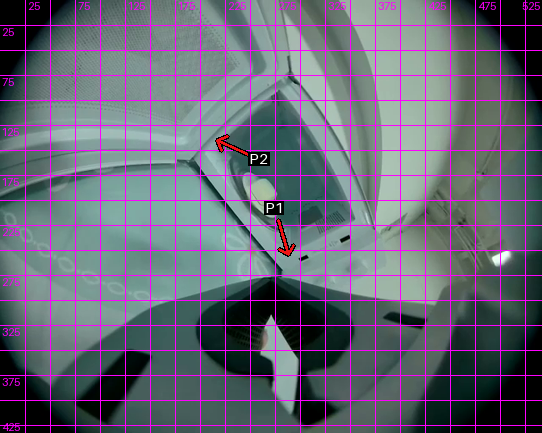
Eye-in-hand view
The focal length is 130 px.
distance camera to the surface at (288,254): 29.2 cm
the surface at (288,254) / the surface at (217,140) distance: 28.7 cm
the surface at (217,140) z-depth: 21.2 cm
